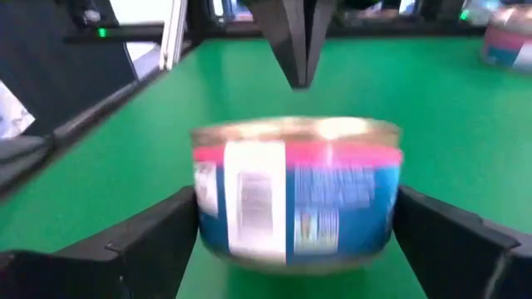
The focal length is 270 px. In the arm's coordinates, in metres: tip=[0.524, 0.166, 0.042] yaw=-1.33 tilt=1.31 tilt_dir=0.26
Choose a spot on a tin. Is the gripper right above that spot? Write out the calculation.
Tin: at (296, 174)
Going straight down, the gripper lands at: (295, 260)
Gap right in the picture: about -0.001 m
Gap up in the picture: about -0.019 m (as if seen from straight overhead; perspective puts the point's pixel above the landing spot)
Picture right, in the arm's axes = (cos(yaw), sin(yaw)) = (cos(-1.33), sin(-1.33)) = (0.238, -0.971)
Picture up, in the arm's axes = (-sin(yaw), cos(yaw)) = (0.971, 0.238)
Move = gap right * picture right + gap up * picture up = -0.001 * (0.238, -0.971) + (-0.019) * (0.971, 0.238) = (-0.019, -0.004) m
Goal = tip + move = (0.524, 0.166) + (-0.019, -0.004) = (0.505, 0.162) m
Length of the move = sqrt((-0.019)^2 + (-0.004)^2) = 0.019 m
Lined up (within 0.02 m)? 0.019 < 0.02, so yes
